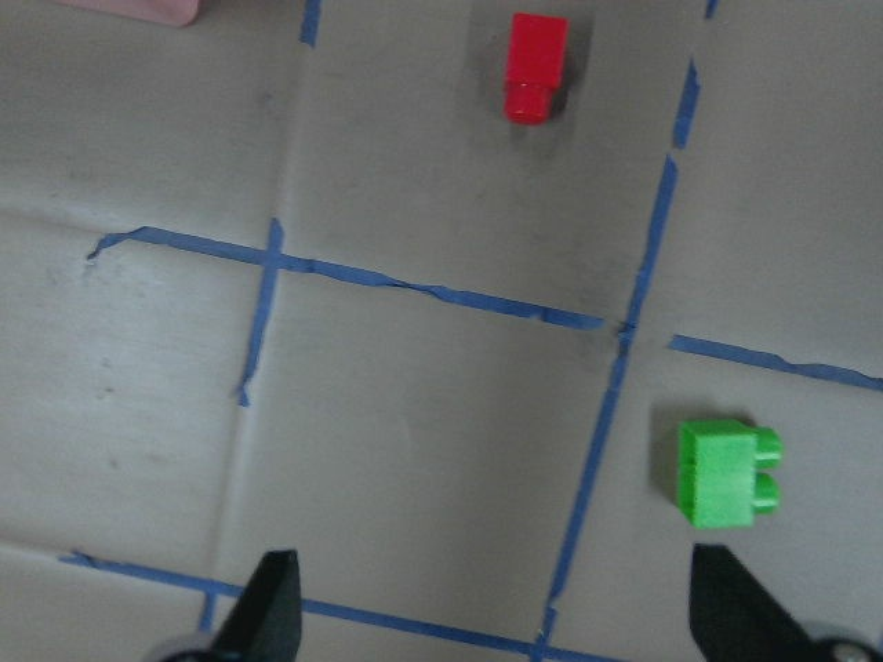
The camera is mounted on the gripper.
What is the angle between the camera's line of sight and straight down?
approx. 10°
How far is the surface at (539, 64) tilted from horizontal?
approx. 3°
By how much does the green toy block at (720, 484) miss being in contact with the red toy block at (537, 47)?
approx. 0.211 meters
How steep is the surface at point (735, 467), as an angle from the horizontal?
approx. 2°
